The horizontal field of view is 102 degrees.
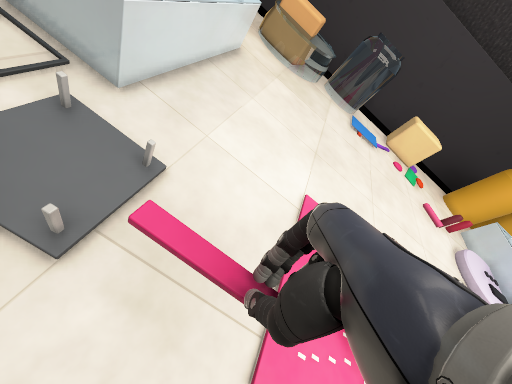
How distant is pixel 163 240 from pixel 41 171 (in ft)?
0.80

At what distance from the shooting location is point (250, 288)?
18.1 centimetres

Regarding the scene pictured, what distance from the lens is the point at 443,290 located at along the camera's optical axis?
0.204ft

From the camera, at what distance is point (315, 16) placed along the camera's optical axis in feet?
3.24

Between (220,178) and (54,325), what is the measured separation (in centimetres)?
31.9

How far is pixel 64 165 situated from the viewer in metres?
0.29

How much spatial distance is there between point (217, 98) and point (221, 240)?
42.1cm

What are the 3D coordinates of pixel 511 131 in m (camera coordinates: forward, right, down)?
(1.362, 1.686, -0.399)

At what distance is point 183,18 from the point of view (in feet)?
1.47

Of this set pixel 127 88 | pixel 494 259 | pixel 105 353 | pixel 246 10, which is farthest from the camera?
pixel 494 259

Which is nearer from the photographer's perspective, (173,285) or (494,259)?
(173,285)

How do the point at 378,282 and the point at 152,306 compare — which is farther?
the point at 152,306

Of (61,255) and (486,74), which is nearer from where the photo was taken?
(61,255)

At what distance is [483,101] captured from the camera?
51.92 inches

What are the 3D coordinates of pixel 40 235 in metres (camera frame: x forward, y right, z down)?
(0.243, -0.253, 0.051)

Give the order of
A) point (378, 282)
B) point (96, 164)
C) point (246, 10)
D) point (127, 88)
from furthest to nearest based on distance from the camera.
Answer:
point (246, 10)
point (127, 88)
point (96, 164)
point (378, 282)

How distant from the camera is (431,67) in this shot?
1304mm

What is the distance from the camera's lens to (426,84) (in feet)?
4.47

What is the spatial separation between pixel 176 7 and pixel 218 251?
1.613ft

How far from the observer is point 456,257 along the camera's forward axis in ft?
3.20

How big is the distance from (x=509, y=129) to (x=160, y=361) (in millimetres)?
2191

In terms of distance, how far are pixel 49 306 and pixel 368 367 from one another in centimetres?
31.9

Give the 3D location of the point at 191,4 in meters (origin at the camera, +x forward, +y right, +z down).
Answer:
(0.440, -0.137, -0.400)
